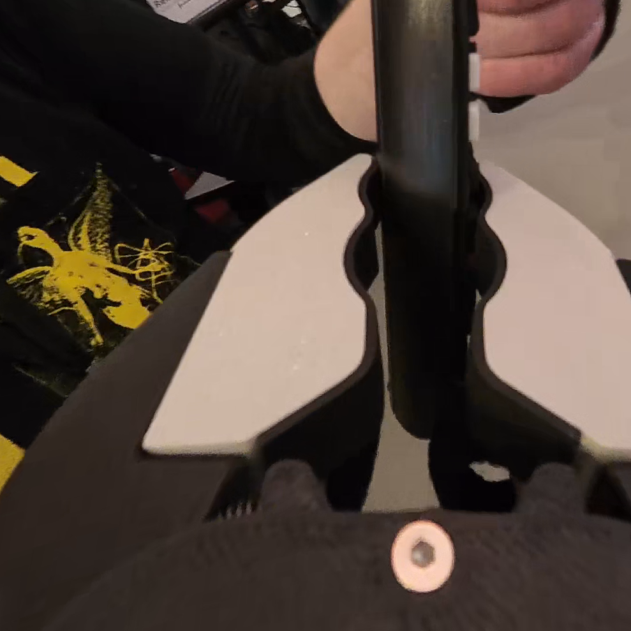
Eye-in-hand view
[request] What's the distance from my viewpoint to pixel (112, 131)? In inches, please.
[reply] 15.9 inches
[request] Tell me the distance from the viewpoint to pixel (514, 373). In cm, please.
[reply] 7.1 centimeters
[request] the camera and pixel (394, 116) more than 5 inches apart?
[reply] no
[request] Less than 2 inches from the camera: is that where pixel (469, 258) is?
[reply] no
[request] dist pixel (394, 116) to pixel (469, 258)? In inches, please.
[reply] 1.4 inches
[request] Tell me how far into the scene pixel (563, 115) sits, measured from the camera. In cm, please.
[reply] 35.0 centimeters
